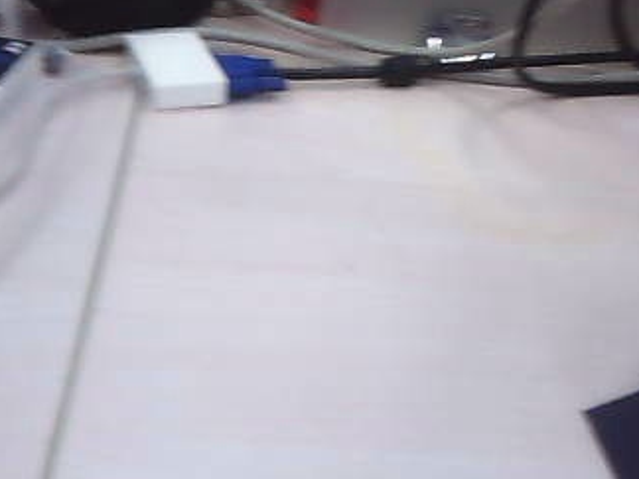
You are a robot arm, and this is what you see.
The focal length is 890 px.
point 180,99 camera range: 0.47 m
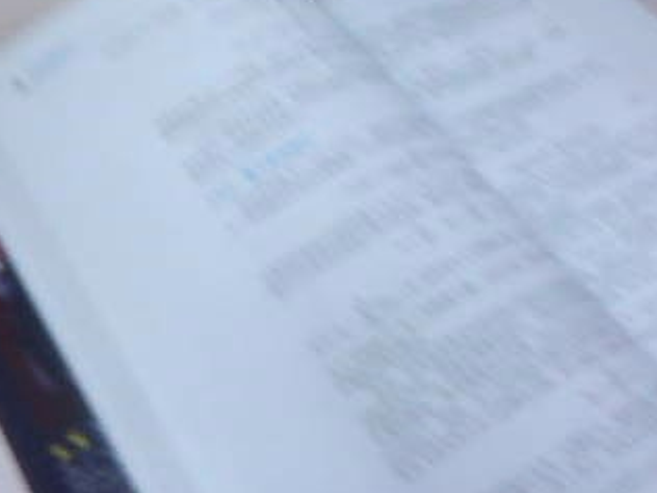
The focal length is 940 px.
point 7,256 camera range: 0.31 m
